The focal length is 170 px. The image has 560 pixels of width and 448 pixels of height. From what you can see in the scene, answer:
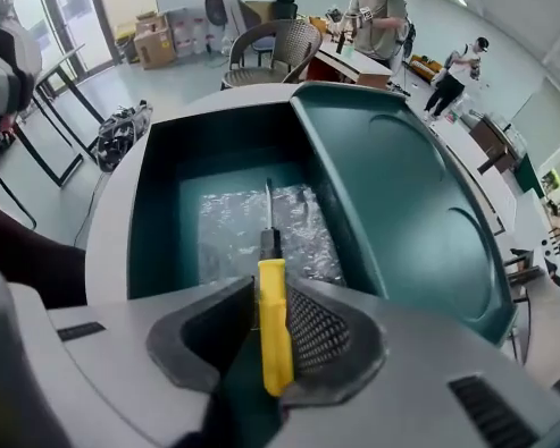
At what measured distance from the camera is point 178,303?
0.239 feet

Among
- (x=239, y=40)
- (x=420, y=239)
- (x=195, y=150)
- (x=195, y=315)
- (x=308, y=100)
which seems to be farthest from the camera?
(x=239, y=40)

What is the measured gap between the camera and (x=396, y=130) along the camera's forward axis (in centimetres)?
12.6

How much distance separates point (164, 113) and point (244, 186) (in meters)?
1.768

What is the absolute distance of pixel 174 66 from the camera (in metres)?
1.501

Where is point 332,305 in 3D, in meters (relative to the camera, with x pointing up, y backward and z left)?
(-0.039, -0.078, -0.025)

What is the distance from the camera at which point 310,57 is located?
21.52 inches

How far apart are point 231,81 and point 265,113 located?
942 mm

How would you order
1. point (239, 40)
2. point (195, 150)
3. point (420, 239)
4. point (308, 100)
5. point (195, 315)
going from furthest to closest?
1. point (239, 40)
2. point (195, 150)
3. point (308, 100)
4. point (420, 239)
5. point (195, 315)

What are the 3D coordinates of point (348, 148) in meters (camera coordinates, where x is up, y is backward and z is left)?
(0.054, -0.111, -0.050)

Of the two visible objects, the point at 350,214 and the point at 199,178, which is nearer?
the point at 350,214

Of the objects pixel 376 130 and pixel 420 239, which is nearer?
pixel 420 239

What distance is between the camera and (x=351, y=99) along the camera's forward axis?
0.129 m

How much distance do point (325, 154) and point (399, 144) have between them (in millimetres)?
77

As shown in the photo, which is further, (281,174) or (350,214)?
(281,174)

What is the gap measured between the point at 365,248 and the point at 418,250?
40 mm

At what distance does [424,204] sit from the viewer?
10.4 cm

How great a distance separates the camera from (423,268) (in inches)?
3.52

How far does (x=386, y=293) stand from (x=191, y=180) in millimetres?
182

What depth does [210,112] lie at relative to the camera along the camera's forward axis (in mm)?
117

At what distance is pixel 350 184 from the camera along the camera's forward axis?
10.2 centimetres

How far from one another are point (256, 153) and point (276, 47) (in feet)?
3.729

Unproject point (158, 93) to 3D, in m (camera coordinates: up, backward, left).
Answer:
(1.394, -1.289, 1.358)
